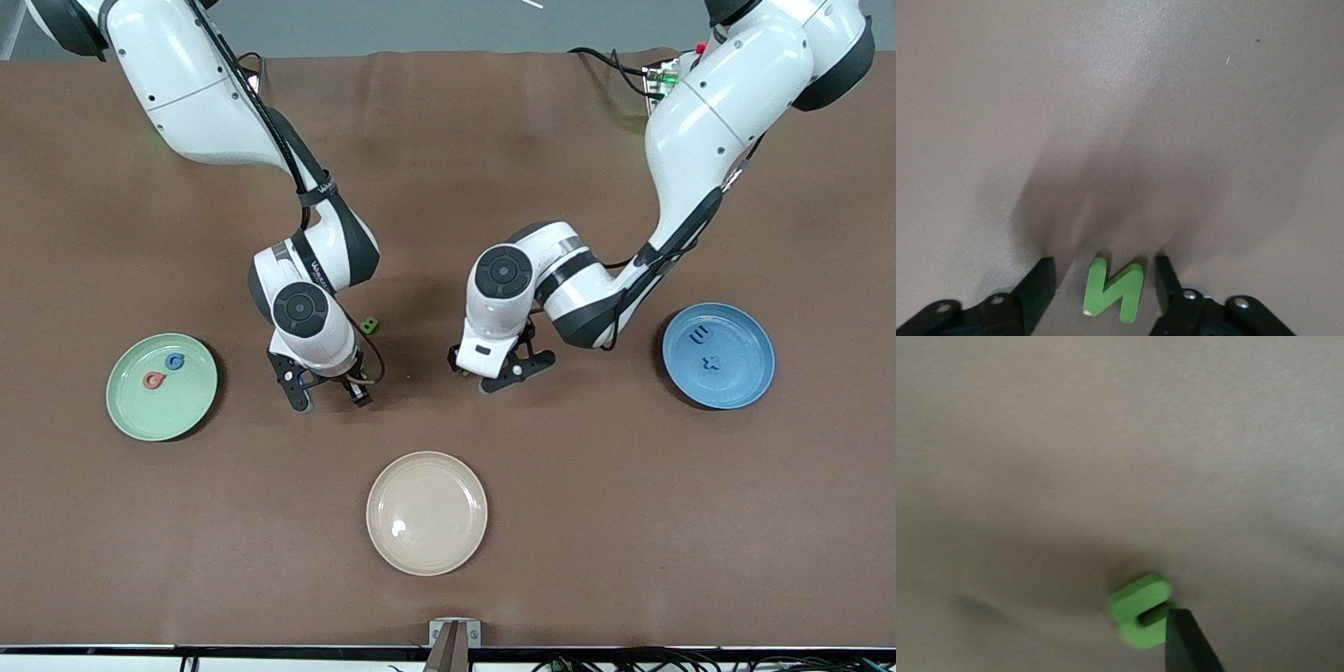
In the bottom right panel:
What's the left-right, up-down, front-back correction to get the jaws on the small green letter at (1137,607)? Use m. A rough figure will do. Return JSON. Use signs: + is right and down and forward.
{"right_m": 0.04, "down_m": -0.01, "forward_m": 0.00}
